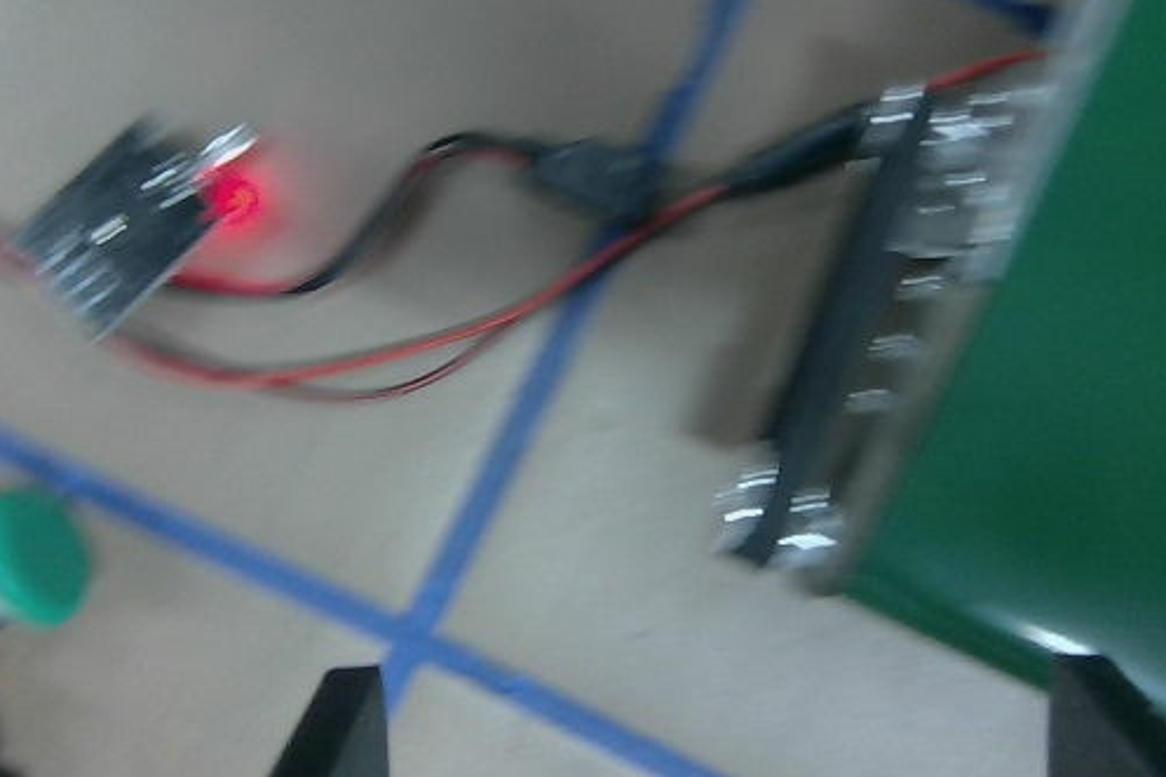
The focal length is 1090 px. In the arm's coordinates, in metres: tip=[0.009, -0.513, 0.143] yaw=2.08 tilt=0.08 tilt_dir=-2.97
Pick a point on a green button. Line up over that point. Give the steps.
Green button: pixel (36, 555)
Where the gripper would land: (658, 474)
Offset right in the picture ~ -0.166 m
Offset up in the picture ~ -0.013 m
Picture right, in the arm's axes = (cos(yaw), sin(yaw)) = (cos(2.08), sin(2.08)) = (-0.487, 0.873)
Picture up, in the arm's axes = (-sin(yaw), cos(yaw)) = (-0.873, -0.487)
Move = offset right * picture right + offset up * picture up = -0.166 * (-0.487, 0.873) + (-0.013) * (-0.873, -0.487) = (0.092, -0.139) m
Goal = tip + move = (0.009, -0.513) + (0.092, -0.139) = (0.101, -0.652) m
Distance to move = sqrt(0.092**2 + (-0.139)**2) = 0.167 m
Already lined up (within 0.02 m)? 0.167 >= 0.02, so no
